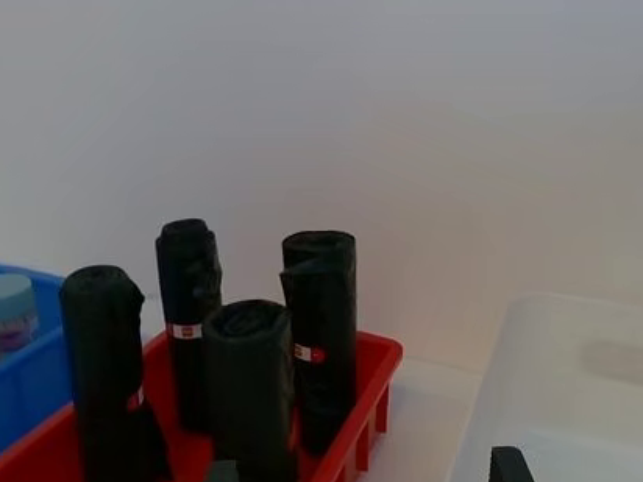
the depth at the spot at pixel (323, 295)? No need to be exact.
15 inches
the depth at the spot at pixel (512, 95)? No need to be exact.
18 inches
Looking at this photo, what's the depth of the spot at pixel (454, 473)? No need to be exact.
10 inches
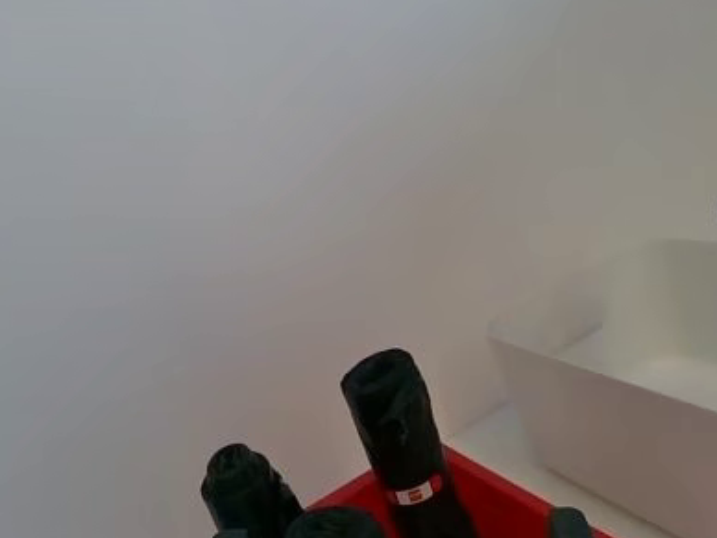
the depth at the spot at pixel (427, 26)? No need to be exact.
22 inches
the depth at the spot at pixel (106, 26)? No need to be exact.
18 inches
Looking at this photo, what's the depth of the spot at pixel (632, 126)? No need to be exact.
26 inches
